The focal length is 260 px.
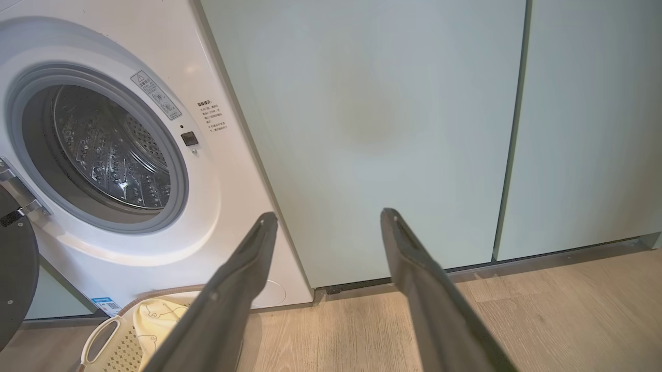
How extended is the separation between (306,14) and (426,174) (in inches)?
12.01

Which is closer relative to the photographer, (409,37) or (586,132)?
(409,37)

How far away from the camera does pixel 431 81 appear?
0.353 metres

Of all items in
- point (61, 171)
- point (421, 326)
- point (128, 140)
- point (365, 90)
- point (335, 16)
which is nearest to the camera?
point (421, 326)

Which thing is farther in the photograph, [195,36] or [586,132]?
[586,132]

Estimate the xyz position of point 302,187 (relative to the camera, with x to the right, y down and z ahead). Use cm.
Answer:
(-4.6, 0.1, 43.8)

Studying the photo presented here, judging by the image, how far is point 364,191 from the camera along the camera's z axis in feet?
1.463

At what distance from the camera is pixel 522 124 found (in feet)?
1.279

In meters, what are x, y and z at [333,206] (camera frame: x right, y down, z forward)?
(0.009, 0.036, 0.461)

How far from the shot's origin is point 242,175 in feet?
1.392

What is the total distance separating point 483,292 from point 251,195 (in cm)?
57.9

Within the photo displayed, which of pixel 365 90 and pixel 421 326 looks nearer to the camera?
pixel 421 326

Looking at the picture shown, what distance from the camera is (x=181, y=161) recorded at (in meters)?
0.432

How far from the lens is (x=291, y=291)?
0.590 meters

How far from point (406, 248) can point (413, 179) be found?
14.84 inches

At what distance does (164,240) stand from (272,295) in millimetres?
270

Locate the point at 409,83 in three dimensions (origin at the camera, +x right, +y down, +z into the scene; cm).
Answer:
(11.6, -14.8, 35.5)

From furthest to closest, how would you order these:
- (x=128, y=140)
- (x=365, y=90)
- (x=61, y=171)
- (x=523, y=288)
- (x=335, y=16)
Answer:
(x=523, y=288) → (x=61, y=171) → (x=128, y=140) → (x=365, y=90) → (x=335, y=16)

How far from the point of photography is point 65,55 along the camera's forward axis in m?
0.335

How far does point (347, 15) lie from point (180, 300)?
67.4 cm

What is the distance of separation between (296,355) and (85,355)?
1.390 feet

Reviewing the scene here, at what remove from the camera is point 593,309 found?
497 millimetres

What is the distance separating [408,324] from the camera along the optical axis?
55.5cm
